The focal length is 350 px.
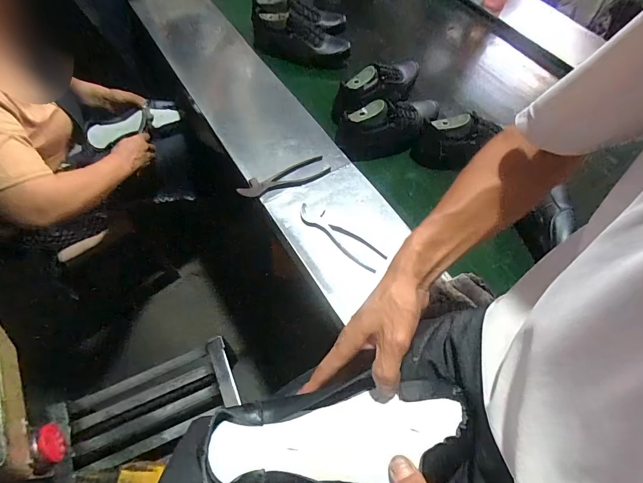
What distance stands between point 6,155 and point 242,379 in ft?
3.019

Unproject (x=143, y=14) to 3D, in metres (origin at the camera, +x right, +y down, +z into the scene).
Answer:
(-0.636, -0.812, 1.260)

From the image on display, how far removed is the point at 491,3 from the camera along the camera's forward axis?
1.172m

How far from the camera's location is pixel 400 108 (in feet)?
2.672

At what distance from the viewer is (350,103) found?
32.89 inches

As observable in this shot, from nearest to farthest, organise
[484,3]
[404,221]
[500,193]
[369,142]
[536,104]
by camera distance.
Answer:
[536,104] < [500,193] < [404,221] < [369,142] < [484,3]

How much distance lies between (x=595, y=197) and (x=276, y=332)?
43.13 inches

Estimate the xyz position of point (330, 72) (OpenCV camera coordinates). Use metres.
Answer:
(0.029, -0.517, 1.083)

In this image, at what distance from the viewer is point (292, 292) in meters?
1.435

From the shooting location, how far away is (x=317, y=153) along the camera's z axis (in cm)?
78.7

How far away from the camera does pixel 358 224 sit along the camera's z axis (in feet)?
2.300

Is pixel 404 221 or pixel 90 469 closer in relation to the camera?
pixel 404 221

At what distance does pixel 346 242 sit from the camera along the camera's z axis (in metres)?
0.690

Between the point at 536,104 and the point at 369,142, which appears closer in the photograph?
the point at 536,104

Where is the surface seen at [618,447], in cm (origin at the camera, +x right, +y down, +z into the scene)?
(20.1, 14.0, 23.9)

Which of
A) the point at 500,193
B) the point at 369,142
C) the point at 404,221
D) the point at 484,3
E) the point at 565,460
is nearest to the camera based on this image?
the point at 565,460

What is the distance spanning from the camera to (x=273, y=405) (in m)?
0.357

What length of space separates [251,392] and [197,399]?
275 millimetres

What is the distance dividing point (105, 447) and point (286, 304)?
0.719 meters

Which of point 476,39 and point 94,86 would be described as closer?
point 94,86

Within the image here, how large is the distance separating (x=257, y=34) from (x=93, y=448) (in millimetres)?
1146

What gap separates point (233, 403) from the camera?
94.8cm

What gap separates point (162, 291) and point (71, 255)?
408 mm
